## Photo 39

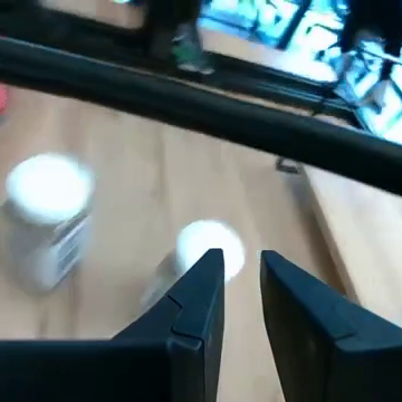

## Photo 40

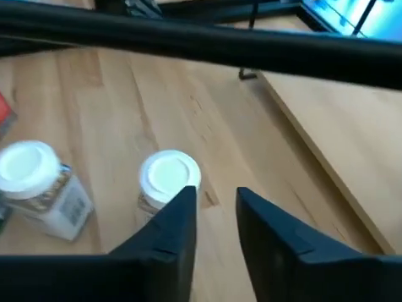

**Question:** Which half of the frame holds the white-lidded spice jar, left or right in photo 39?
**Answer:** left

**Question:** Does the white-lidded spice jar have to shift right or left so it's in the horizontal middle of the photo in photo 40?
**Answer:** right

